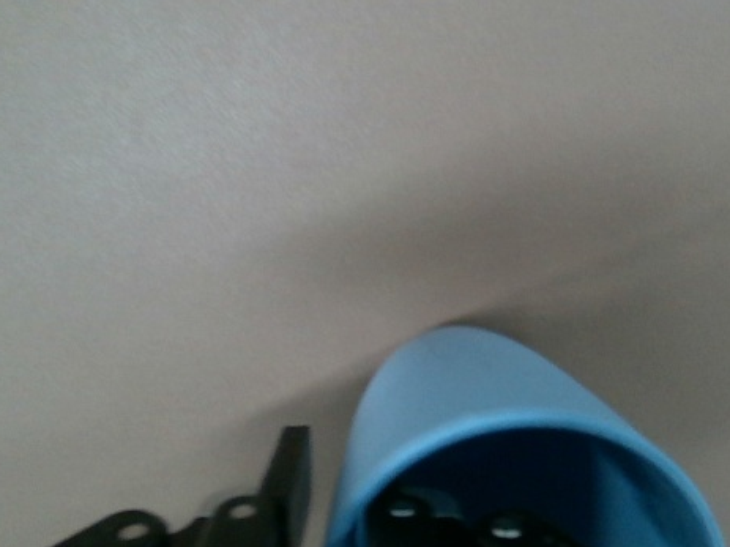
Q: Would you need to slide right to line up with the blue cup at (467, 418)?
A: Yes.
